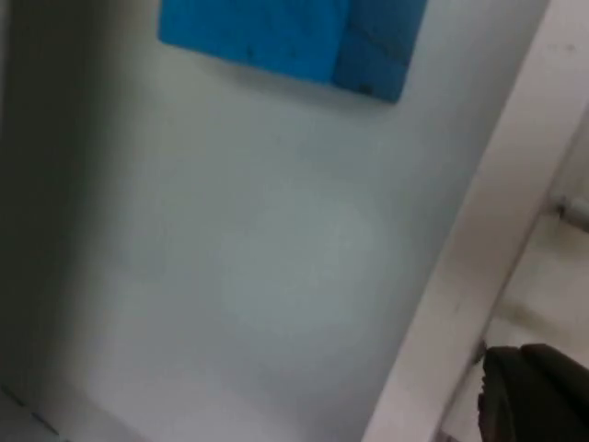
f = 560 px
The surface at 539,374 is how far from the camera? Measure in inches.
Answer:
4.0
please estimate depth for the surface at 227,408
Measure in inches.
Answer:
9.4
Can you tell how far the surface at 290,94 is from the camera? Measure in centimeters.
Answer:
20.9
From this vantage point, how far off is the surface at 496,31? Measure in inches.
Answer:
6.6
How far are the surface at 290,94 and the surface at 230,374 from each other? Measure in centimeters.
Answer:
11.6
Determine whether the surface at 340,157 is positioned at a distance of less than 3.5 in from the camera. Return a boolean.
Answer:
False
